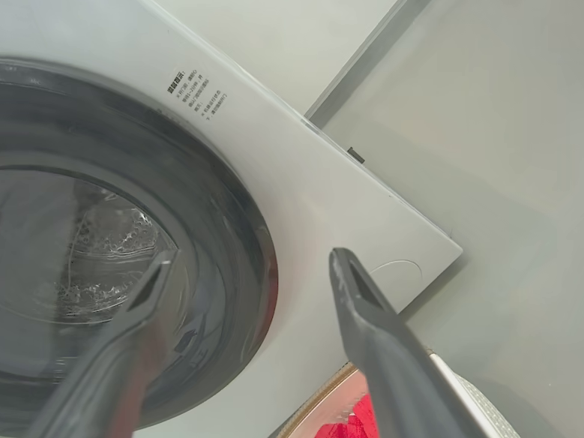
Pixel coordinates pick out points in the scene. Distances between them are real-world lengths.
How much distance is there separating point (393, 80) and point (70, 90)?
840mm

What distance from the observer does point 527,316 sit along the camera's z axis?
473 millimetres

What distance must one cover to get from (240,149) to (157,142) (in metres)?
0.09

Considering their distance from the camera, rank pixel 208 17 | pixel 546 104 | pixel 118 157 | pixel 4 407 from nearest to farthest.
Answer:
pixel 118 157 < pixel 4 407 < pixel 546 104 < pixel 208 17

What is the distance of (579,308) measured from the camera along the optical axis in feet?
1.43

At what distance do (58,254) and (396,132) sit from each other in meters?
0.72

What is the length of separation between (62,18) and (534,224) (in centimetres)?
59.5

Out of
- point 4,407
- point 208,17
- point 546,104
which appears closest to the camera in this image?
point 4,407

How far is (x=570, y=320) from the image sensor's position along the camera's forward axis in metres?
0.43

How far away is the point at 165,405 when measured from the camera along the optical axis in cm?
47.9

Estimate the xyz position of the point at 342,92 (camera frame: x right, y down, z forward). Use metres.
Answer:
(0.137, -0.348, 1.062)

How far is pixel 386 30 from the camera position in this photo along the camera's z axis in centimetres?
100.7

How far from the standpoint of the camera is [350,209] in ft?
1.52

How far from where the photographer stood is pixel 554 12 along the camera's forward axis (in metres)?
0.69

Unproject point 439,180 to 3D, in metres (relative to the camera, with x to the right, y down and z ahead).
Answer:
(0.269, -0.070, 0.698)

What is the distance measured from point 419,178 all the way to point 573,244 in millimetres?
302

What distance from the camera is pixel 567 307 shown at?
1.460ft

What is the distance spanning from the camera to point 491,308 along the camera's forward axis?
512 millimetres

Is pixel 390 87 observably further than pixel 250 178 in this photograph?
Yes

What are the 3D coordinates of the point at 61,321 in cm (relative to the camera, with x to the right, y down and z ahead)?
(-30.0, 13.3, 45.1)

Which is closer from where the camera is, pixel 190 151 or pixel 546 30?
pixel 190 151

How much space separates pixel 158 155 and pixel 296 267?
0.22 meters

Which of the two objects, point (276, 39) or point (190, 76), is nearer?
point (190, 76)
